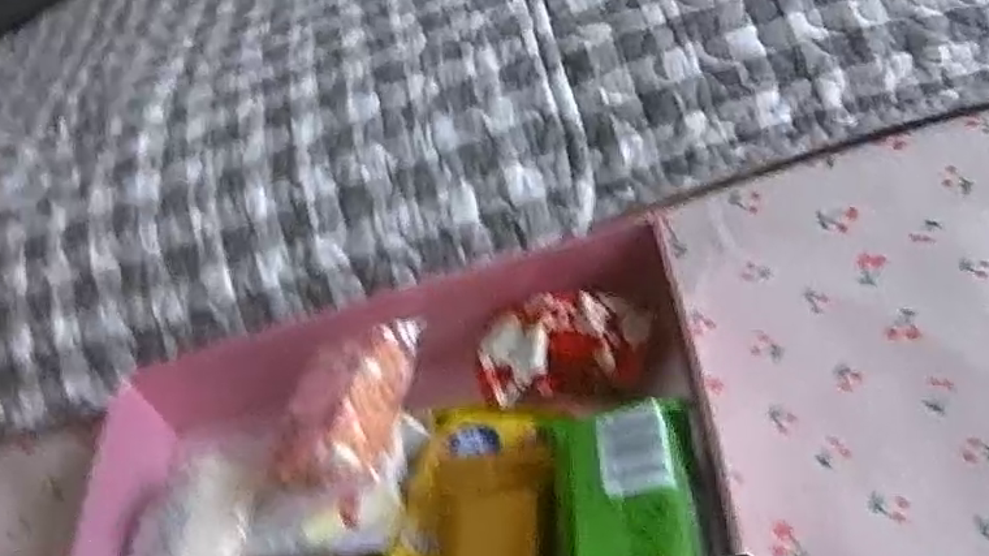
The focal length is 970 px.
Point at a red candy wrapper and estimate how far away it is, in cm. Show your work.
Position in the image: (560, 345)
Edges: (478, 354), (649, 336)
Apparent size = sqrt((649 - 478)^2 + (354 - 336)^2) = 172 px
Physical size: about 6.6 cm
Distance from the camera = focal length * physical size / apparent size = 970 * 6.6 / 172 = 37.2 cm
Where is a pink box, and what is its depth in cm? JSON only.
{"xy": [227, 386], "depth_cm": 42.8}
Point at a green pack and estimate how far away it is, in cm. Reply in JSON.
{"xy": [625, 551], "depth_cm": 27.7}
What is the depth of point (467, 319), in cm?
39.6
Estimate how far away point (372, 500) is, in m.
0.35
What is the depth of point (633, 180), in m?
0.41
